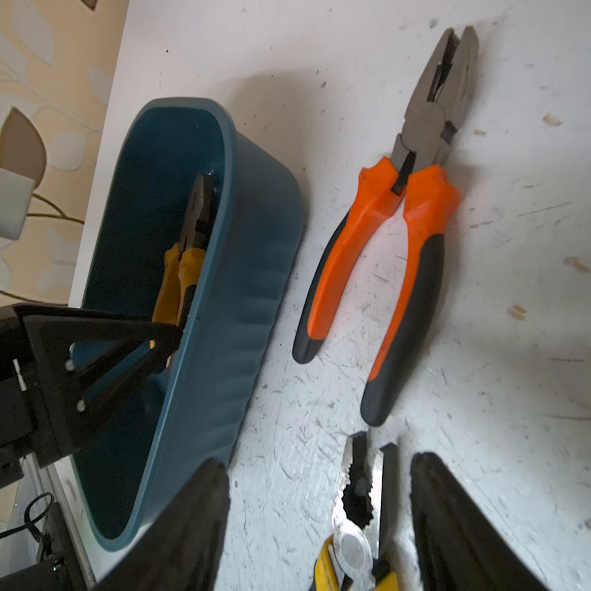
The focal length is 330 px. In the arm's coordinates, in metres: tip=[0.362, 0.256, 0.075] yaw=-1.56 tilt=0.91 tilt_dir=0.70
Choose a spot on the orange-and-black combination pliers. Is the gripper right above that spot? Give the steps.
Orange-and-black combination pliers: pixel (409, 177)
Where the gripper would land: (412, 437)
Offset right in the picture ≈ 0.013 m
Offset up in the picture ≈ 0.103 m
Picture right, in the arm's axes = (cos(yaw), sin(yaw)) = (cos(-1.56), sin(-1.56)) = (0.011, -1.000)
Picture up, in the arm's axes = (-sin(yaw), cos(yaw)) = (1.000, 0.011)
Move = offset right * picture right + offset up * picture up = 0.013 * (0.011, -1.000) + 0.103 * (1.000, 0.011) = (0.103, -0.012) m
Target = tip + move = (0.362, 0.256) + (0.103, -0.012) = (0.465, 0.244) m
Length of the move = sqrt(0.103^2 + (-0.012)^2) = 0.104 m
Lined up (within 0.02 m)? 0.104 >= 0.02, so no
